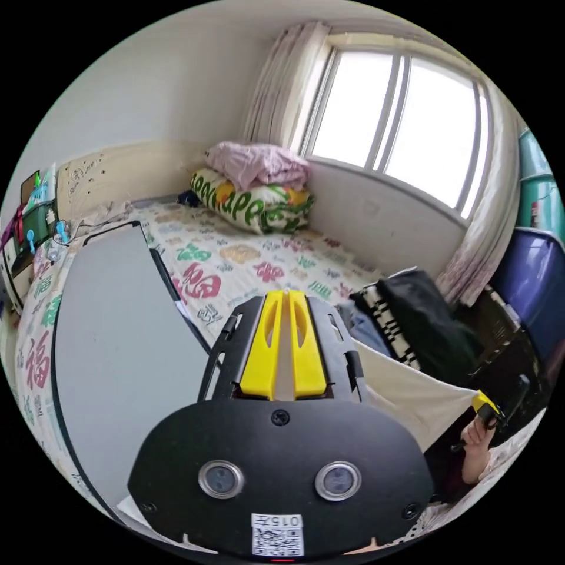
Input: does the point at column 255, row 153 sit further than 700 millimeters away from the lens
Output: yes
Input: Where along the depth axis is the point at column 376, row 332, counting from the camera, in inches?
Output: I'd estimate 22.4 inches.
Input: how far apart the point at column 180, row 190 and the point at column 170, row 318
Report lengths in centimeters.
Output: Around 232.9 centimeters.
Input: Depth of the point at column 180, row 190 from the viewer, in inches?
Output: 75.6 inches, roughly.
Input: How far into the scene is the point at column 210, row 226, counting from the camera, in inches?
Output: Close to 54.0 inches.
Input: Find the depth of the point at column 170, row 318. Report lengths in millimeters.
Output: It's 564 millimeters away.
